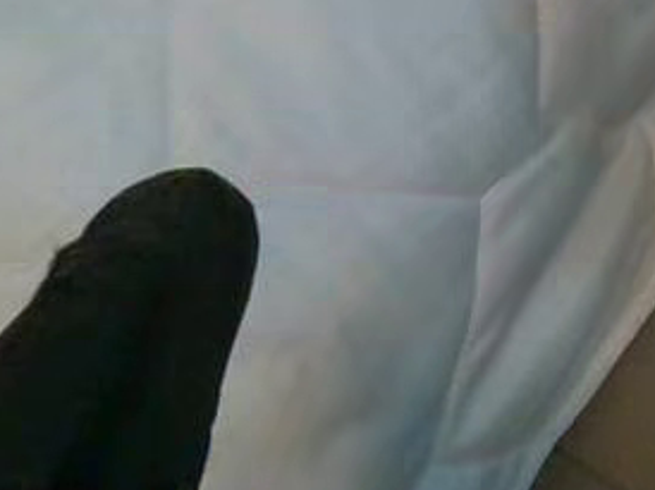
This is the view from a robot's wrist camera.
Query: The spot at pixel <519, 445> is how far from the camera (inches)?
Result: 12.6 in
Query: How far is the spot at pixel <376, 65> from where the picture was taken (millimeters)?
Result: 289 mm
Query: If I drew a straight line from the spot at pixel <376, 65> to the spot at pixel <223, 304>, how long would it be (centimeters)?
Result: 20.3 cm
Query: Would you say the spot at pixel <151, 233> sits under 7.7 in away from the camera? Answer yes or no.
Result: yes
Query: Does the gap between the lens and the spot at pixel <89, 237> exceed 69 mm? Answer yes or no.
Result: yes
